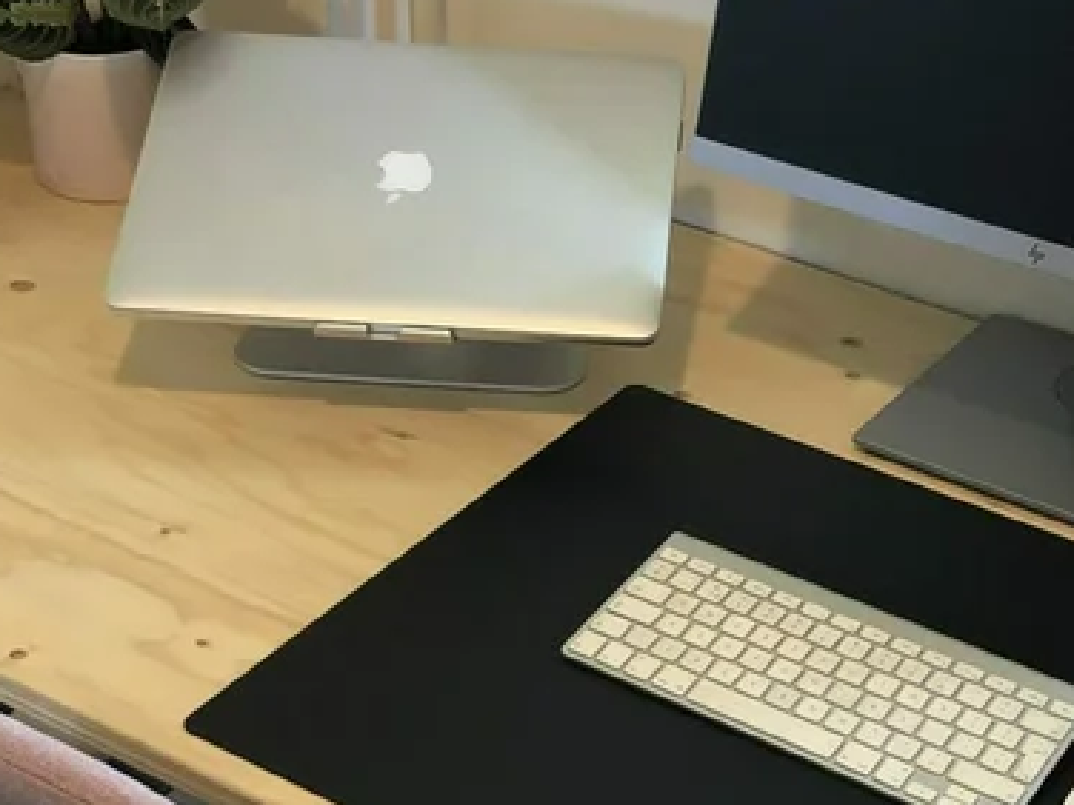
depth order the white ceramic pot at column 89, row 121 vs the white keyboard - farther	the white ceramic pot
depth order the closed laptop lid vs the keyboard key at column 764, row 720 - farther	the closed laptop lid
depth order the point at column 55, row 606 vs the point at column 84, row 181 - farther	the point at column 84, row 181
